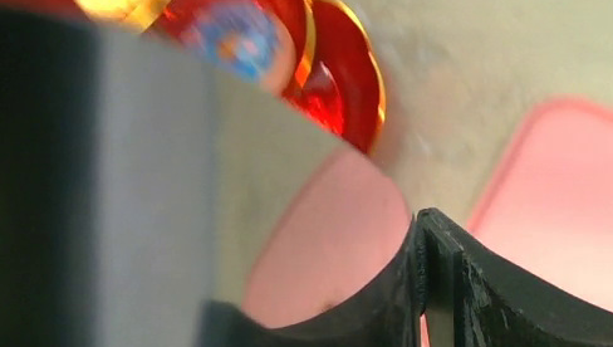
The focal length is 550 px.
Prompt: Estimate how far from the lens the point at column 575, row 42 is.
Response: roughly 41.2 centimeters

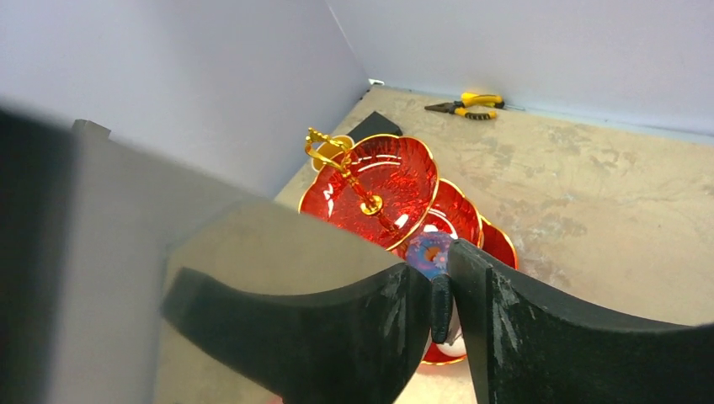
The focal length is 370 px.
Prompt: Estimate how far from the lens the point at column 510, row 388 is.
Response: roughly 8.9 centimeters

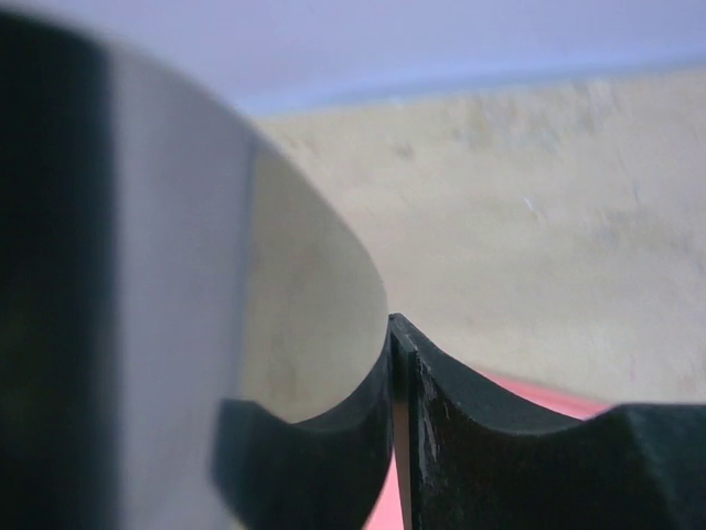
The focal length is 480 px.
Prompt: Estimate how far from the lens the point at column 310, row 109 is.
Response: roughly 54.7 centimeters

